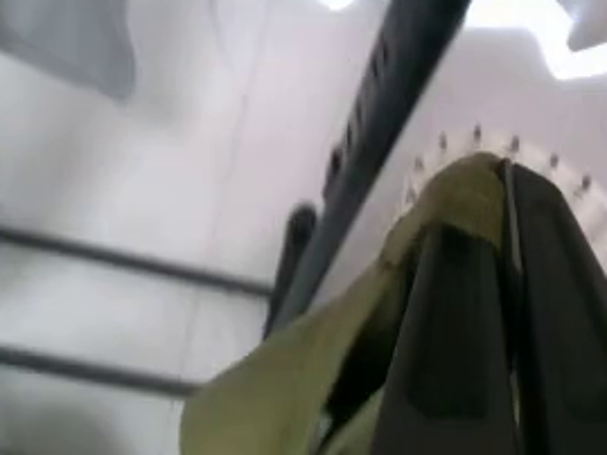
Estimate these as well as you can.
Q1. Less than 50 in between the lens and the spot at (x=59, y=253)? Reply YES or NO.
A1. YES

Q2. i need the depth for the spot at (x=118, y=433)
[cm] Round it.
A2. 90 cm

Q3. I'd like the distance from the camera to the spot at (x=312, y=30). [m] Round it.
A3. 1.13 m

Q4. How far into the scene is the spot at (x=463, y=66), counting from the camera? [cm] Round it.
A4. 115 cm

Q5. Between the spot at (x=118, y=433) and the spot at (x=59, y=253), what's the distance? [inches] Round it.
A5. 9 in

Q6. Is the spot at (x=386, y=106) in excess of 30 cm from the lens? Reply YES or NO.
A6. YES

